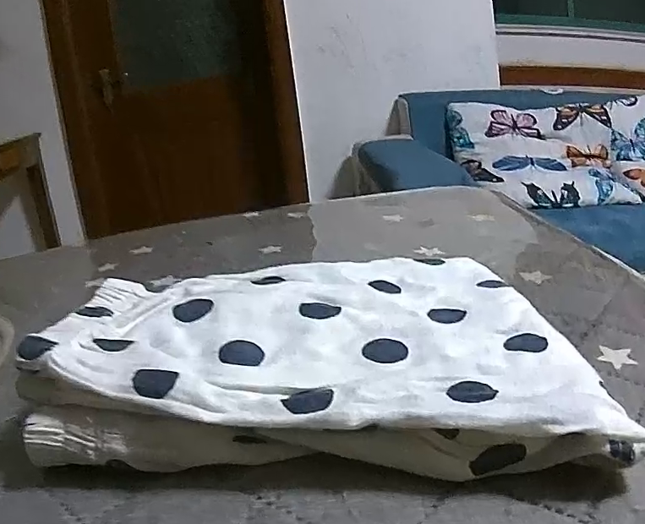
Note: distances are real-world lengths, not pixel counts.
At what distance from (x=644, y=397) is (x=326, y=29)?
2124mm

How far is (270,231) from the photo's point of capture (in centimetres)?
60.3

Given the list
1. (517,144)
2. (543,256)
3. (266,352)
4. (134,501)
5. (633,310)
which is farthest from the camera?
(517,144)

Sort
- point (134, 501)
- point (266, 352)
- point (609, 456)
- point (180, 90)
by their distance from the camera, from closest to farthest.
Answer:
point (609, 456)
point (134, 501)
point (266, 352)
point (180, 90)

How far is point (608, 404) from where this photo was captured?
20.9 cm

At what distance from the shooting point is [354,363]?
0.257m

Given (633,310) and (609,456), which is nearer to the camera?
(609,456)

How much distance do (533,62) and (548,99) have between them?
48.8 cm

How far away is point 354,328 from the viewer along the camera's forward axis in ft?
0.936

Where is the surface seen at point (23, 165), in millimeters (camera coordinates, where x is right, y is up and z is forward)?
(-1021, 376, 1988)

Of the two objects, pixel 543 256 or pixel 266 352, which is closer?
pixel 266 352

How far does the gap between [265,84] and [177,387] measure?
2.312 meters

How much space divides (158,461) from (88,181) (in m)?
2.228

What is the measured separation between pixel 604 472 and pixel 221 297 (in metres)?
0.199

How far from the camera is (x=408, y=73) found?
224.1cm

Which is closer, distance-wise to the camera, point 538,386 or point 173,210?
point 538,386

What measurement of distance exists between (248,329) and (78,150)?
2.181 meters

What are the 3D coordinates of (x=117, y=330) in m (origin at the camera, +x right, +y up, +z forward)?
(-0.098, -0.031, 0.287)

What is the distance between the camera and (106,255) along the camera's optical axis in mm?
606

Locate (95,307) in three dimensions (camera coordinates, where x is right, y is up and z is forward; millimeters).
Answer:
(-118, -21, 310)

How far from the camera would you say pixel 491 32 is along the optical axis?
2215 mm

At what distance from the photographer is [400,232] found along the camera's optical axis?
0.549 meters

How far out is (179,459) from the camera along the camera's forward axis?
9.11 inches
